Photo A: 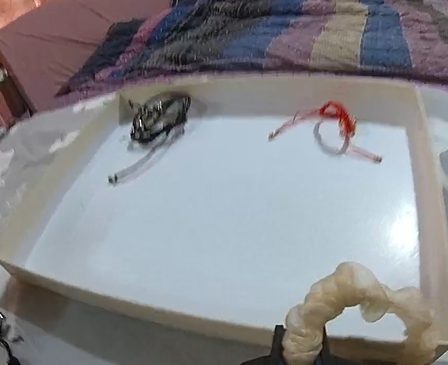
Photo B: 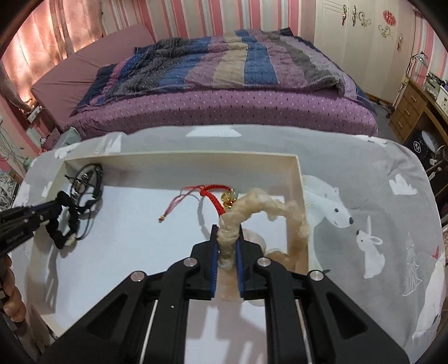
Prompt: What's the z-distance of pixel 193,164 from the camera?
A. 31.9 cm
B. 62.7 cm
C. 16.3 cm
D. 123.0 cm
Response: C

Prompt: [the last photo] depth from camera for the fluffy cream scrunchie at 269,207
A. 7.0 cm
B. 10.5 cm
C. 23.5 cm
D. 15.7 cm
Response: B

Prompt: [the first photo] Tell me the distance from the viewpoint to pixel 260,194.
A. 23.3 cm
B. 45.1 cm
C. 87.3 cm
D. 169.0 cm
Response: A

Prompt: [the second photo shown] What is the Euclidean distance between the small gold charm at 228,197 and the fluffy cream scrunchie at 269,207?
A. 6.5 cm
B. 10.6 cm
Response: A

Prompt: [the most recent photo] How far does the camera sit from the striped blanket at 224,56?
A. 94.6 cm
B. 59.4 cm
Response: A

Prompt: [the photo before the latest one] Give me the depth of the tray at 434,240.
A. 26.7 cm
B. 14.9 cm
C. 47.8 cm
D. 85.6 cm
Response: B

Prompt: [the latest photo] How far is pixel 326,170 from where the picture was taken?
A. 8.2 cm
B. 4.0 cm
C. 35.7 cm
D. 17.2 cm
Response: D

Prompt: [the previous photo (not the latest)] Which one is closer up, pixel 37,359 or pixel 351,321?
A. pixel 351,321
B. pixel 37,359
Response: A

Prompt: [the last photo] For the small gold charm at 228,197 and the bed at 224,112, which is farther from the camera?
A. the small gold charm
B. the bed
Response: B

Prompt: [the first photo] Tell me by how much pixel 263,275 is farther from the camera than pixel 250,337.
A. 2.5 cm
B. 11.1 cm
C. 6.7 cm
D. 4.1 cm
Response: D

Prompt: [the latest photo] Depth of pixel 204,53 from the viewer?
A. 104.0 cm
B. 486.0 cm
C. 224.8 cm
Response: A

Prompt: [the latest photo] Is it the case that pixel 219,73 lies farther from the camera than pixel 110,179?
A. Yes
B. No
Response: A

